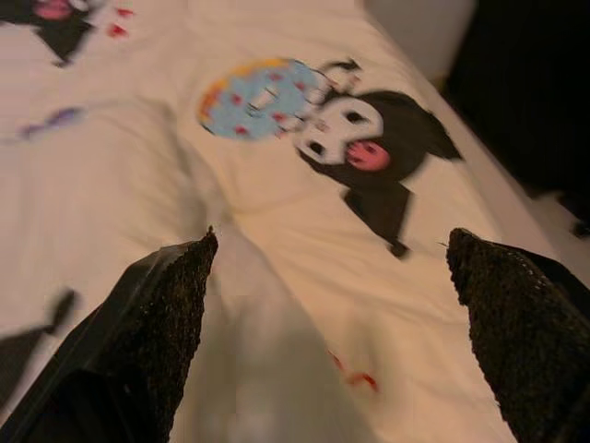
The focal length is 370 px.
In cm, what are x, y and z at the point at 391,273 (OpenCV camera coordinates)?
(7.6, 4.5, 29.6)

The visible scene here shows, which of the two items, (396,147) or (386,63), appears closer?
(396,147)

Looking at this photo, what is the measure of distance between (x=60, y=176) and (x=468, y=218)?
1.003 ft

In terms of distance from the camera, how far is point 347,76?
416 millimetres

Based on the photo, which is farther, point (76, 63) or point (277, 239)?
point (76, 63)

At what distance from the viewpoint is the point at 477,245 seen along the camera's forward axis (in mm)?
94

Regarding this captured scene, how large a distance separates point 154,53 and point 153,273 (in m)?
0.434

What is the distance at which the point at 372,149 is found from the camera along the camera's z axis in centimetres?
36.3

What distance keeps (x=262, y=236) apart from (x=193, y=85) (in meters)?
0.206

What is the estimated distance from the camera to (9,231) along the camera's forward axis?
19.3 centimetres

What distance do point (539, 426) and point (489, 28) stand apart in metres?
1.063

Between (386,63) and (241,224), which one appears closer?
(241,224)

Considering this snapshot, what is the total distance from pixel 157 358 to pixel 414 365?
0.759 ft

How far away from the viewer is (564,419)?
6.3 centimetres

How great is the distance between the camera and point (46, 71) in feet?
1.332

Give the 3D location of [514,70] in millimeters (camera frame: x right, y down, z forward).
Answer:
(517, -347, 876)

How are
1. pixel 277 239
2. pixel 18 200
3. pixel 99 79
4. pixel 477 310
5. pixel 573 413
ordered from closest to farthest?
1. pixel 573 413
2. pixel 477 310
3. pixel 18 200
4. pixel 277 239
5. pixel 99 79

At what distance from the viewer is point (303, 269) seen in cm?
30.0

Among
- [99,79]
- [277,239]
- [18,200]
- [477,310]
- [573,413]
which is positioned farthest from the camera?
[99,79]

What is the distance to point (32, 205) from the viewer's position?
0.649 ft

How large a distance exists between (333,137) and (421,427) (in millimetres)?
257

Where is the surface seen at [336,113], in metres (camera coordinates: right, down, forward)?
(0.043, -0.109, 0.389)

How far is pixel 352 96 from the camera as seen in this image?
40.0 cm
